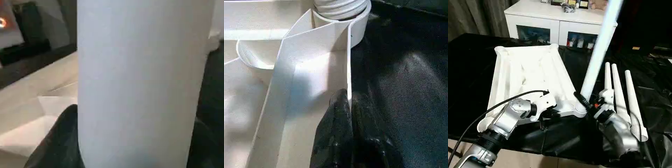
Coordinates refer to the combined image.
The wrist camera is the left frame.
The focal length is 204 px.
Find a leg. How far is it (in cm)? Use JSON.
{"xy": [147, 91], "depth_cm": 5.4}
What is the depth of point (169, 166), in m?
0.065
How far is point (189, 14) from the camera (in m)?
0.048
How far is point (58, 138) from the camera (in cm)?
7.0
